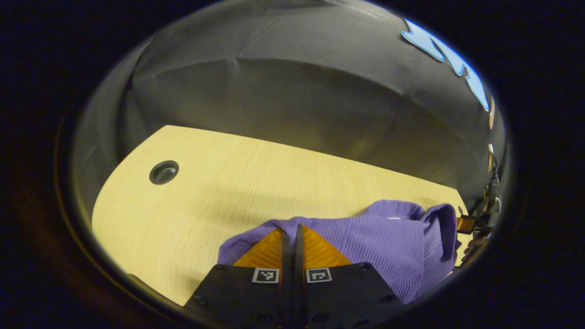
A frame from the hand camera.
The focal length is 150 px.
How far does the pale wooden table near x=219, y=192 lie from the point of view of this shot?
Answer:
Approximately 0.192m
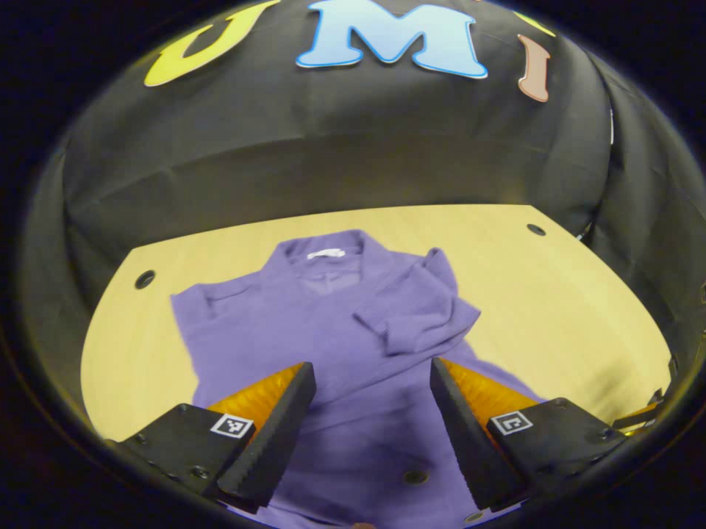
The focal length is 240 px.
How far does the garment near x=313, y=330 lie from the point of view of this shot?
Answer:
Approximately 0.238m
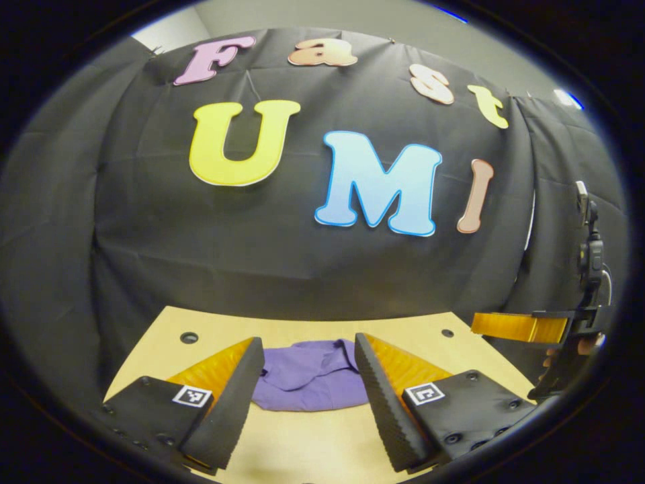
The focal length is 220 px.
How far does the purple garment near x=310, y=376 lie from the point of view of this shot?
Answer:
Approximately 0.434m
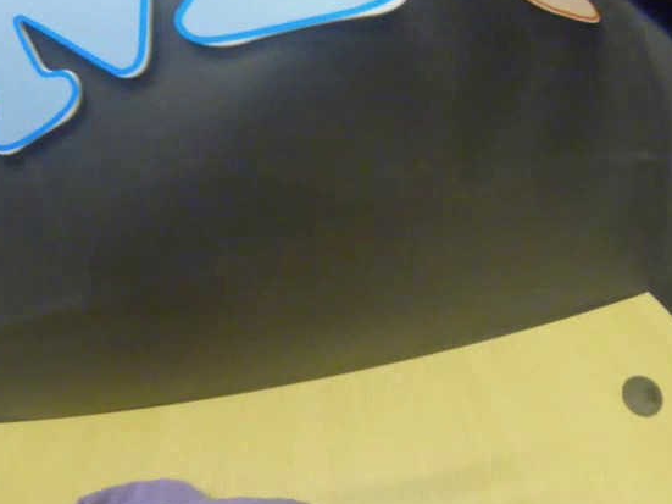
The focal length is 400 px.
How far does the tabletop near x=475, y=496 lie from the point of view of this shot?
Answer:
Approximately 0.266m
